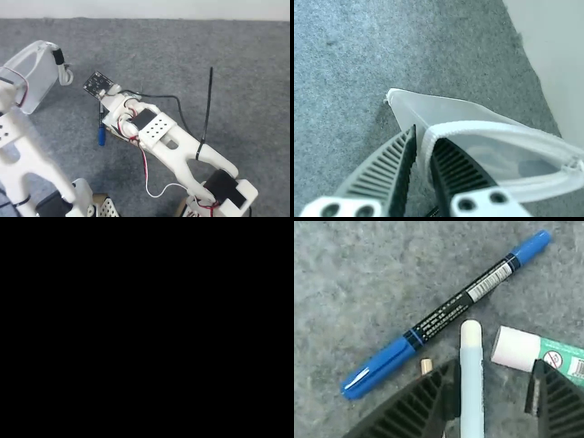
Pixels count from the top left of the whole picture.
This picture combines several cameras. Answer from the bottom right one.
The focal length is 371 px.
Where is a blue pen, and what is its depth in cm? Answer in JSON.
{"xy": [453, 307], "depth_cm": 19.8}
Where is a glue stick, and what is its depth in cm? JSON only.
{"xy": [572, 365], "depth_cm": 18.9}
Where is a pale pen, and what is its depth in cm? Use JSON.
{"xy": [471, 362], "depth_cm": 19.2}
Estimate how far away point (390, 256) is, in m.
0.210
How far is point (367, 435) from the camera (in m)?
0.093
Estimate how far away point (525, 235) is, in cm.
22.0
